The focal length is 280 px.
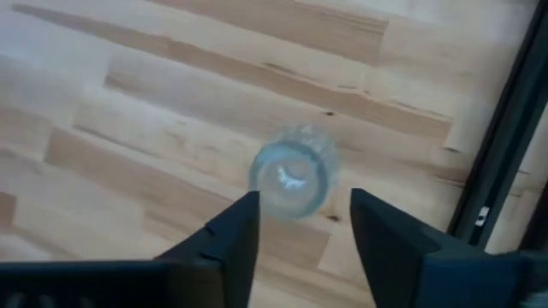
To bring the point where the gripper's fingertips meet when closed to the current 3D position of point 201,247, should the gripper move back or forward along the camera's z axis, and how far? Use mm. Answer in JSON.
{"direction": "back", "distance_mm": 46}

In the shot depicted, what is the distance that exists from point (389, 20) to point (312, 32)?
6.2 cm

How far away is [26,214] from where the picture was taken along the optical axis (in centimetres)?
28.6

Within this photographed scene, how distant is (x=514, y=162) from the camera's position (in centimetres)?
20.4

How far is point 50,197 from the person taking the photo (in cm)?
28.0

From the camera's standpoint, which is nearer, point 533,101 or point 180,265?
point 180,265

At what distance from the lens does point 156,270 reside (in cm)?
3.5

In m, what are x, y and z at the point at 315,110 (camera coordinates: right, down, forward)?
(0.032, -0.038, 0.238)

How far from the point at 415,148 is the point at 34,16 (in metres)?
0.38

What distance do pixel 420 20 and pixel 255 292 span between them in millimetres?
273

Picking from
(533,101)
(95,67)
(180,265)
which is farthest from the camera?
(95,67)

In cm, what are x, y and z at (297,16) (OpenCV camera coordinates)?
(1.6, -11.6, 23.3)

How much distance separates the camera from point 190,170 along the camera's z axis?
0.846ft

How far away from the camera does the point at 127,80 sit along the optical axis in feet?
0.85

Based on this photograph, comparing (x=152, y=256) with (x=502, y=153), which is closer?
(x=502, y=153)

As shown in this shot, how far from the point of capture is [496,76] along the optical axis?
214 mm

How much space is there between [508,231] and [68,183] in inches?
15.68

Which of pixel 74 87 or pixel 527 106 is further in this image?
pixel 74 87

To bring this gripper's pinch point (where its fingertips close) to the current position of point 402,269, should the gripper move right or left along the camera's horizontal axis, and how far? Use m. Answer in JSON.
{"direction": "right", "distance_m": 0.020}

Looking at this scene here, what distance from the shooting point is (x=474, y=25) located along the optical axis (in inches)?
8.40

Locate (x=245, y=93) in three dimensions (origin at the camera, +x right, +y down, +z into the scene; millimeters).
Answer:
(-29, -54, 245)

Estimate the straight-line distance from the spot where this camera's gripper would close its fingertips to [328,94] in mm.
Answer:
147

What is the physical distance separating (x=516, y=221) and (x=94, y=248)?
1.250 ft

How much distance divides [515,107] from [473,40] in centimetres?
6.0

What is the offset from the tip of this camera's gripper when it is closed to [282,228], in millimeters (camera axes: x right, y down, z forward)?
(-6, 47, 141)

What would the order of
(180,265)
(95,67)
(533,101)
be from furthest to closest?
(95,67), (533,101), (180,265)

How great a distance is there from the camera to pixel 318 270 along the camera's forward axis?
0.813ft
